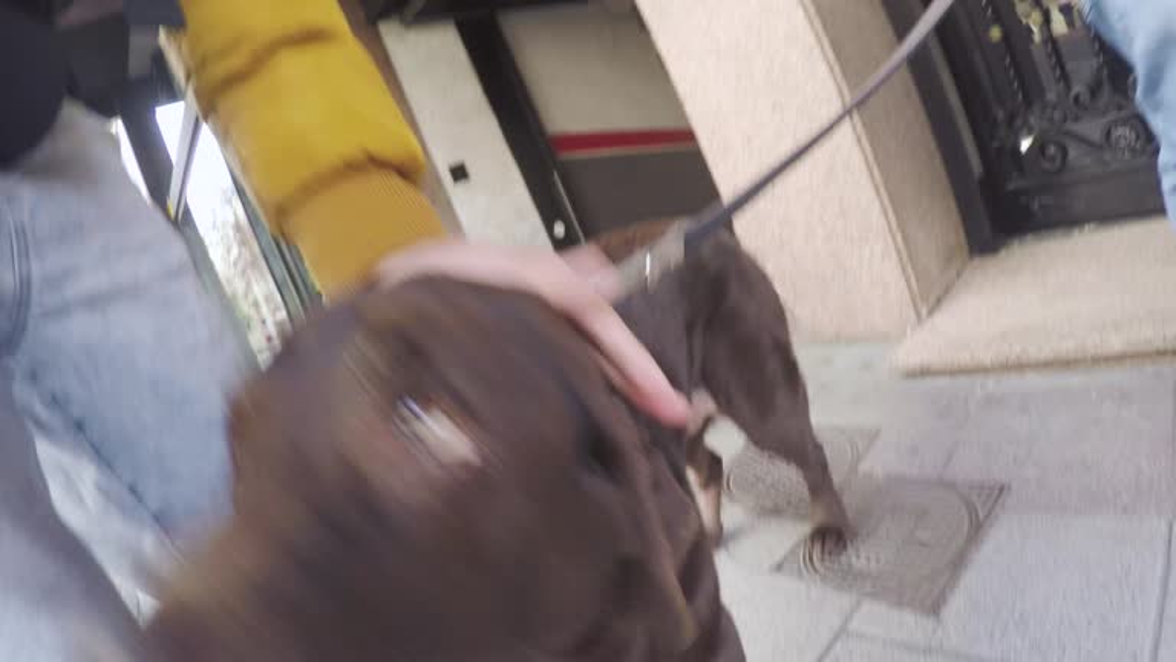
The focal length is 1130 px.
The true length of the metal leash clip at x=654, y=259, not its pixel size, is 0.1 m.
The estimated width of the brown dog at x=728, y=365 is 0.2 m.
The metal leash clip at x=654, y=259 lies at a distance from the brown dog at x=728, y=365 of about 0.5 m.
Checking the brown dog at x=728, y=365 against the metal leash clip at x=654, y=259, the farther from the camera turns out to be the brown dog.
